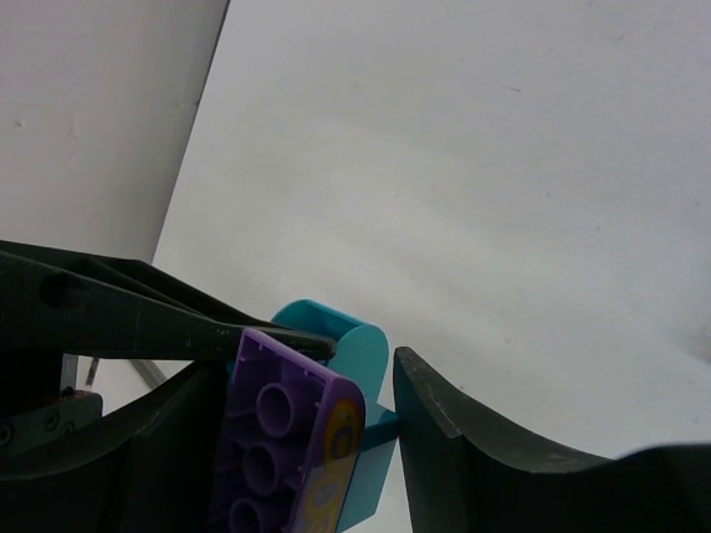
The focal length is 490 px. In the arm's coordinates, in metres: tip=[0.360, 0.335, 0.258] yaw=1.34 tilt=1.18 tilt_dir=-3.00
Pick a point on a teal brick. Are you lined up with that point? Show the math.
Teal brick: pixel (358, 362)
Where the gripper would land, going straight down: (357, 360)
Gap right in the picture ≈ 0.002 m
Gap up in the picture ≈ -0.001 m
Picture right, in the arm's axes = (cos(yaw), sin(yaw)) = (cos(1.34), sin(1.34)) = (0.229, 0.973)
Picture up, in the arm's axes = (-sin(yaw), cos(yaw)) = (-0.973, 0.229)
Move = gap right × picture right + gap up × picture up = 0.002 × (0.229, 0.973) + (-0.001) × (-0.973, 0.229) = (0.001, 0.002) m
Goal = tip + move = (0.360, 0.335) + (0.001, 0.002) = (0.361, 0.337) m
Distance to move = √(0.001² + 0.002²) = 0.002 m
Lined up (within 0.02 m)? 0.002 < 0.02, so yes
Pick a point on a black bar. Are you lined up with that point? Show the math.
Black bar: pixel (114, 306)
Where the gripper would land, going straight down: (357, 360)
Gap right in the picture ≈ -0.011 m
Gap up in the picture ≈ 0.012 m
Picture right, in the arm's axes = (cos(yaw), sin(yaw)) = (cos(1.34), sin(1.34)) = (0.229, 0.973)
Picture up, in the arm's axes = (-sin(yaw), cos(yaw)) = (-0.973, 0.229)
Move = gap right × picture right + gap up × picture up = -0.011 × (0.229, 0.973) + 0.012 × (-0.973, 0.229) = (-0.014, -0.008) m
Goal = tip + move = (0.360, 0.335) + (-0.014, -0.008) = (0.346, 0.327) m
Distance to move = √((-0.014)² + (-0.008)²) = 0.016 m
Lined up (within 0.02 m)? 0.016 < 0.02, so yes
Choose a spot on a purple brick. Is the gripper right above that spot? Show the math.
Purple brick: pixel (284, 472)
Where the gripper would land, going straight down: (357, 360)
Gap right in the picture ≈ 0.020 m (measured parallel to the ground, though from here the point appears left of the landing spot)
Gap up in the picture ≈ -0.026 m
Picture right, in the arm's axes = (cos(yaw), sin(yaw)) = (cos(1.34), sin(1.34)) = (0.229, 0.973)
Picture up, in the arm's axes = (-sin(yaw), cos(yaw)) = (-0.973, 0.229)
Move = gap right × picture right + gap up × picture up = 0.020 × (0.229, 0.973) + (-0.026) × (-0.973, 0.229) = (0.030, 0.014) m
Goal = tip + move = (0.360, 0.335) + (0.030, 0.014) = (0.390, 0.349) m
Distance to move = √(0.030² + 0.014²) = 0.033 m
Lined up (within 0.02 m)? 0.033 ≥ 0.02, so no
